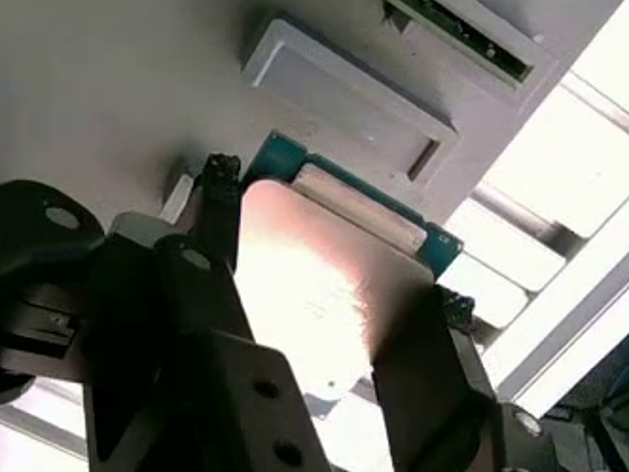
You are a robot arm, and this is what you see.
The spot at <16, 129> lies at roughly 21.0 cm from the camera.
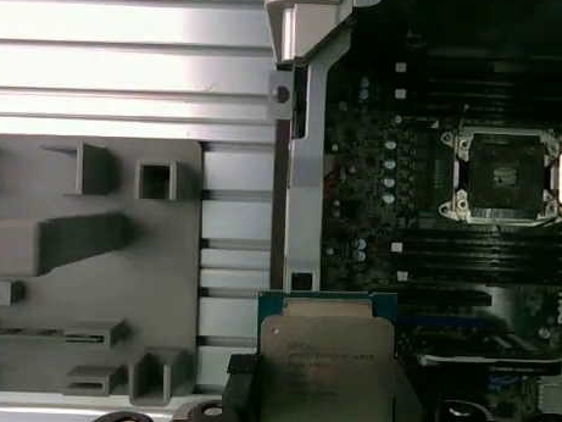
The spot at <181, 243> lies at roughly 39.6 cm from the camera.
